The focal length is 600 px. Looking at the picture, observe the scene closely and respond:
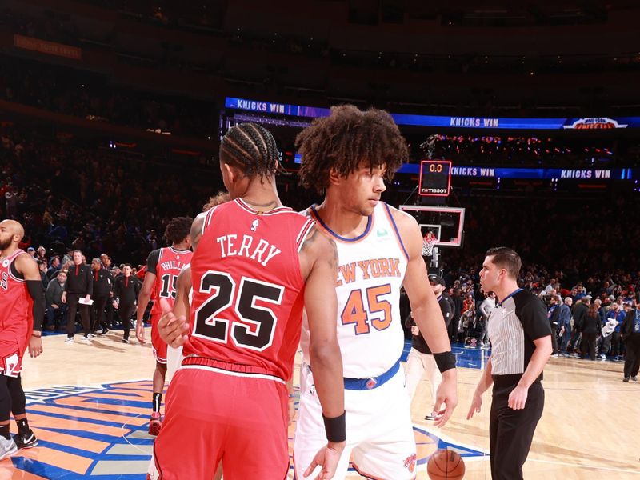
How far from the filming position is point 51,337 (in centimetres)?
1367

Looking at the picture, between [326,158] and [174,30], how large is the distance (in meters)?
28.0

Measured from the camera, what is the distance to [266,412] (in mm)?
2180

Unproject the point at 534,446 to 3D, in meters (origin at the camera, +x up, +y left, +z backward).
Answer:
(-2.46, -2.55, -7.09)

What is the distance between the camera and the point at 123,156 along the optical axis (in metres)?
28.3

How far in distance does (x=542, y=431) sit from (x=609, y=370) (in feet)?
27.4

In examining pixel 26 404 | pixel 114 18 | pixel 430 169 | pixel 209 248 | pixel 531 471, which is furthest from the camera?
pixel 114 18

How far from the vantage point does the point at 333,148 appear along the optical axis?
10.2 ft

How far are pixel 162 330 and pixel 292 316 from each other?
544 millimetres

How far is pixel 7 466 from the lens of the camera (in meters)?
5.20

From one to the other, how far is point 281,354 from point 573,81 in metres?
30.5

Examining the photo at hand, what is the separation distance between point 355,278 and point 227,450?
1.18 m

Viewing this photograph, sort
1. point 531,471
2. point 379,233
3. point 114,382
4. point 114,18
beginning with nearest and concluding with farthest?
point 379,233 → point 531,471 → point 114,382 → point 114,18

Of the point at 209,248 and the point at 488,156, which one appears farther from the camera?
the point at 488,156

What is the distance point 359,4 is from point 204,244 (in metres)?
29.4

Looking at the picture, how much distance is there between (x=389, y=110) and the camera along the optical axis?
1210 inches

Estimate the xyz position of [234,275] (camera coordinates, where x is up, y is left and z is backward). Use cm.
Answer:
(-14, 33, -228)

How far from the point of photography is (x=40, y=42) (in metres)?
25.8

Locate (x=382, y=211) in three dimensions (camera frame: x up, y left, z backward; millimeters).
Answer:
(155, -339, -3264)

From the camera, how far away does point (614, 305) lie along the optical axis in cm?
1706

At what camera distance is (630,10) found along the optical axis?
2655 cm

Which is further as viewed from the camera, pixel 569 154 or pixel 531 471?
pixel 569 154

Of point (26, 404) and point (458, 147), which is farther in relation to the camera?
point (458, 147)
